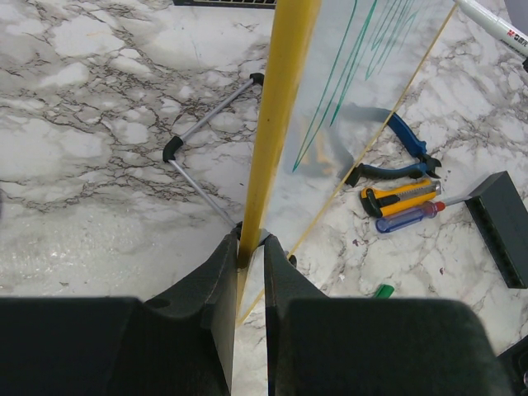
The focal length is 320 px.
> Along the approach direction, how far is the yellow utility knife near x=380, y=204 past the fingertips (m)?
Still 0.165 m.
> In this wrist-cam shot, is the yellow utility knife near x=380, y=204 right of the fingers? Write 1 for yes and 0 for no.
1
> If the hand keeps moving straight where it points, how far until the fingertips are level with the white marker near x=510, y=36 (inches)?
I'd say 5.0 in.
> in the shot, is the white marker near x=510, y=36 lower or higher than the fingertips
The white marker near x=510, y=36 is higher in the shot.
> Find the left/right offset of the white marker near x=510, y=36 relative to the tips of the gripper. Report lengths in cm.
16.0 cm right, roughly.
